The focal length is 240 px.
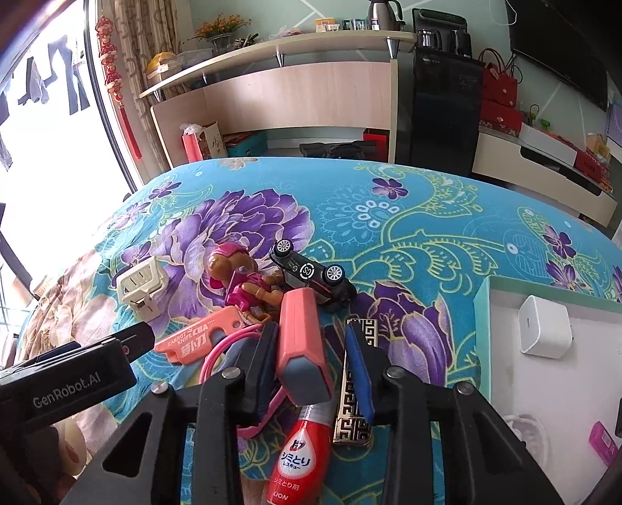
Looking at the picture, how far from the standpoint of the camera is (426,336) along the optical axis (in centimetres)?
14.5

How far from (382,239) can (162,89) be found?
5.125 feet

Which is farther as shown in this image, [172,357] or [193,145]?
[193,145]

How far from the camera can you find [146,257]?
22.4cm

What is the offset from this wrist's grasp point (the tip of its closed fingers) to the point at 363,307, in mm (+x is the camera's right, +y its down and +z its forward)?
(37, -7, 38)

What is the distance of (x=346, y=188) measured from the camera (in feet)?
0.88

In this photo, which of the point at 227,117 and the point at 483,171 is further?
the point at 227,117

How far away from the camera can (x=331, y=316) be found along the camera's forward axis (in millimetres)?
165

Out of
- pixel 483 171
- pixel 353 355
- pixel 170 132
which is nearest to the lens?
pixel 353 355

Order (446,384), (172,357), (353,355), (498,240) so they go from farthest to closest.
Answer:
(498,240)
(172,357)
(446,384)
(353,355)

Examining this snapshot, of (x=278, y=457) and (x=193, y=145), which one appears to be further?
(x=193, y=145)

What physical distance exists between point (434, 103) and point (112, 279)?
1228 millimetres

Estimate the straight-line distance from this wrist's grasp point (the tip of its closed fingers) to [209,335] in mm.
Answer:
67

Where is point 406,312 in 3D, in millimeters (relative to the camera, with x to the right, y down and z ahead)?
(70, 33, 161)

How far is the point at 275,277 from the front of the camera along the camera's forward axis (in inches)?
6.92

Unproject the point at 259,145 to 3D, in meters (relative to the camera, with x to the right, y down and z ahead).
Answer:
(-0.347, -0.843, 1.478)

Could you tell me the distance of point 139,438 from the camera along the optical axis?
0.147 feet

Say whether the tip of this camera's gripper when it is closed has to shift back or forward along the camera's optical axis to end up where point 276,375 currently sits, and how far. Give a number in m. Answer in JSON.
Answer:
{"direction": "back", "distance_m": 0.037}

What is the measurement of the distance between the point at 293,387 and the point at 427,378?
0.09 m

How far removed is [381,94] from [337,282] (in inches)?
49.51

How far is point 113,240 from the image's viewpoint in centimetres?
26.1

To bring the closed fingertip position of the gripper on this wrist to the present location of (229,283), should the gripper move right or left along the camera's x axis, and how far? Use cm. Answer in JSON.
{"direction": "left", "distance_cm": 5.9}

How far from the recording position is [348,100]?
40.70 inches

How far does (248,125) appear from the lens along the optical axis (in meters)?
1.31

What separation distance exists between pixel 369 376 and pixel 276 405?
0.07 meters

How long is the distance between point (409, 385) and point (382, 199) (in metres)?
0.21

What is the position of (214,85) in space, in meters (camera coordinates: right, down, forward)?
(-0.620, -1.178, 1.115)
